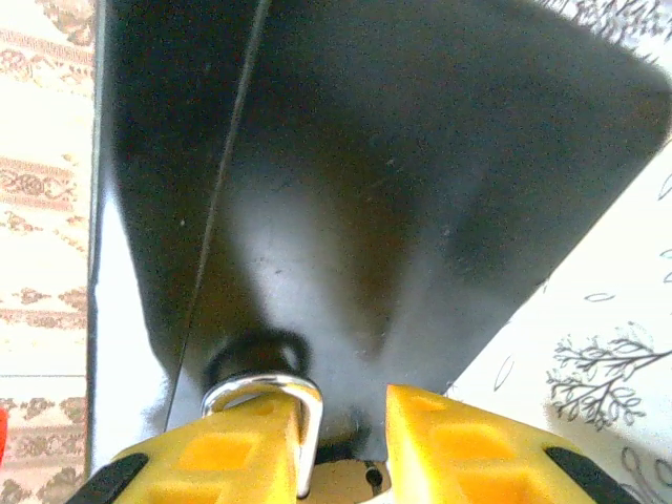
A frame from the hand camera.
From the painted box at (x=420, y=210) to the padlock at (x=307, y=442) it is 6.2 centimetres.
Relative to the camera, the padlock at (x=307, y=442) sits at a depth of 9.8 centimetres.
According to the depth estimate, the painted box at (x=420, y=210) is 7.6 centimetres from the camera.
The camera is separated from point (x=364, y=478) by 12.0 centimetres.
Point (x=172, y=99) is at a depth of 5.5 centimetres.
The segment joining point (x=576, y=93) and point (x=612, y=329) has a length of 4.3 centimetres.
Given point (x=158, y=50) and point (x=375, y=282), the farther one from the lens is point (x=375, y=282).
